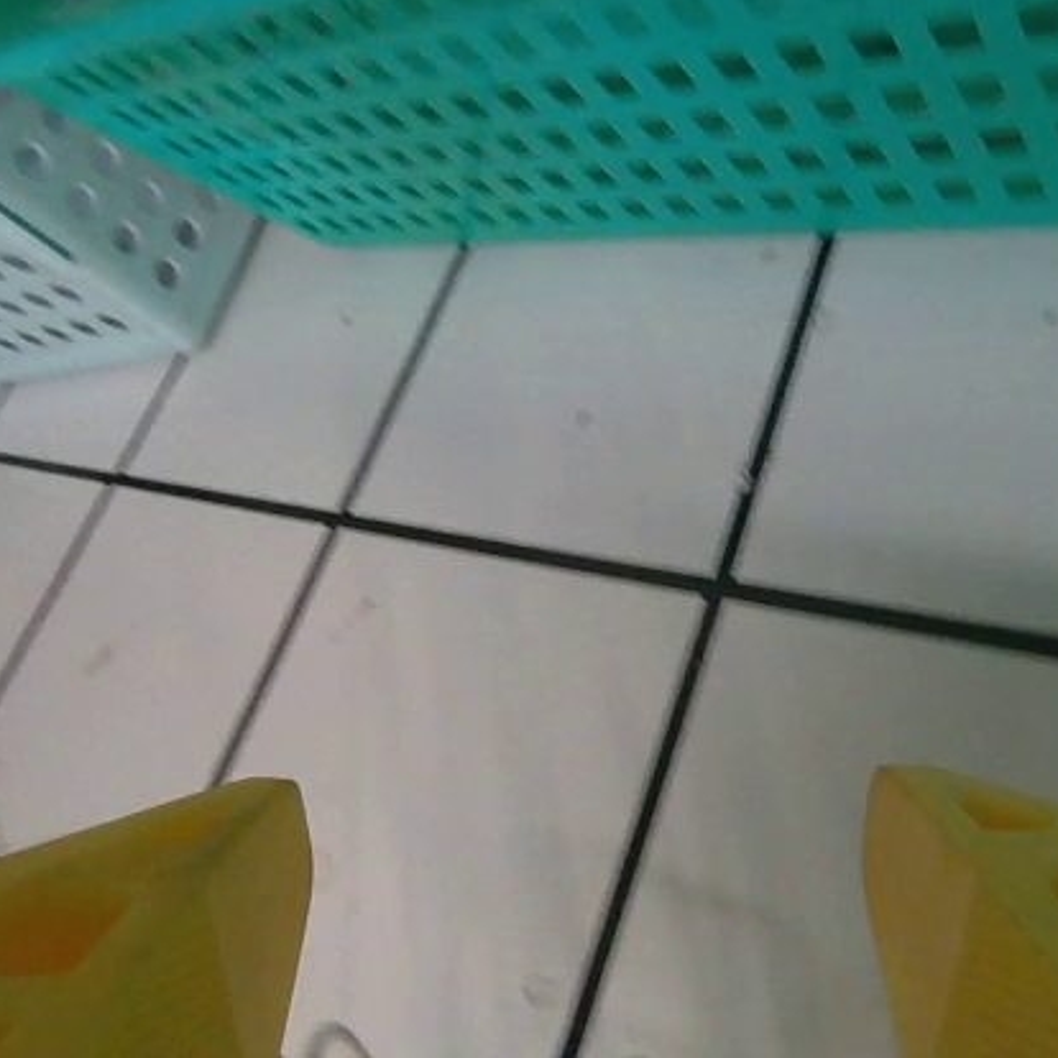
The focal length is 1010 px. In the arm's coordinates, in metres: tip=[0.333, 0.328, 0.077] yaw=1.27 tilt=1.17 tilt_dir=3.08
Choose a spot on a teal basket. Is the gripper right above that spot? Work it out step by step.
Teal basket: pixel (392, 37)
Where the gripper would land: (819, 950)
Error right in the image ≈ -0.021 m
Error up in the image ≈ 0.123 m
Image right, in the arm's axes = (cos(yaw), sin(yaw)) = (cos(1.27), sin(1.27)) = (0.296, 0.955)
Image up, in the arm's axes = (-sin(yaw), cos(yaw)) = (-0.955, 0.296)
Move = error right × image right + error up × image up = -0.021 × (0.296, 0.955) + 0.123 × (-0.955, 0.296) = (-0.124, 0.016) m
Target = tip + move = (0.333, 0.328) + (-0.124, 0.016) = (0.209, 0.344) m
Distance to move = √((-0.124)² + 0.016²) = 0.125 m
Lined up (within 0.02 m)? 0.125 ≥ 0.02, so no
